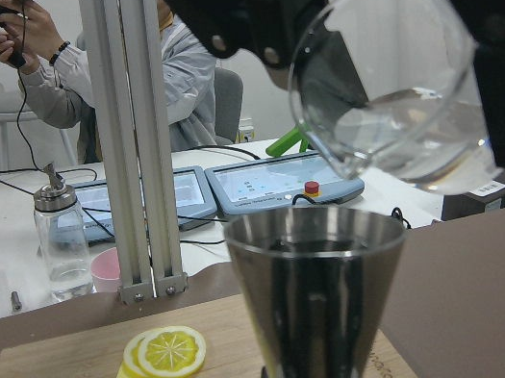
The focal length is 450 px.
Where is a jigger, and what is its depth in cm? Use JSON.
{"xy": [313, 266], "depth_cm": 10.8}
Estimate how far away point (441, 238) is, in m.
0.594
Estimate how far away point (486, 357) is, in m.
0.406
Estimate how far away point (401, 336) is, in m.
0.431
